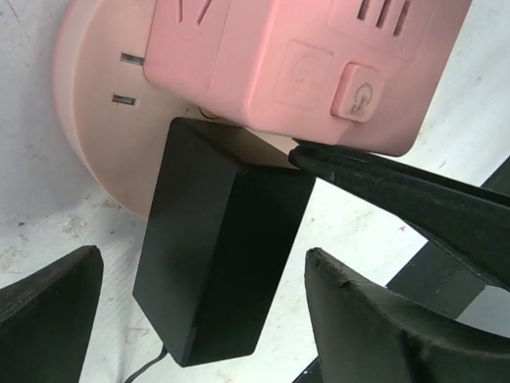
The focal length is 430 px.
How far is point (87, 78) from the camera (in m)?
0.125
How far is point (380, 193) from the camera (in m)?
0.097
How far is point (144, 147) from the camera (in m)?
0.141
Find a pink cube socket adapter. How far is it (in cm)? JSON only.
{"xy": [303, 49], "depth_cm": 8.7}
